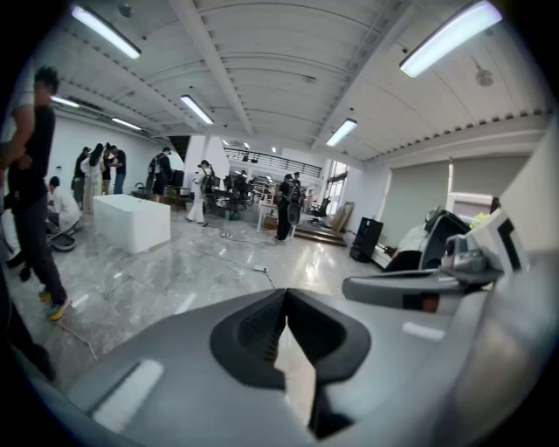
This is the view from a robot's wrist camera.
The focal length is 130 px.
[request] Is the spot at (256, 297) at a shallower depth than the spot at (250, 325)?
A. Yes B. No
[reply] B. No
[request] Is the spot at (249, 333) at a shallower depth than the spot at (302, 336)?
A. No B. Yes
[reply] B. Yes
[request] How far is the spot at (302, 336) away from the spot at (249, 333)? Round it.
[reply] 2 inches
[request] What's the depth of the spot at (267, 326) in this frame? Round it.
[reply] 3 inches
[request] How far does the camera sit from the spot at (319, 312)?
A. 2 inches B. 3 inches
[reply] B. 3 inches
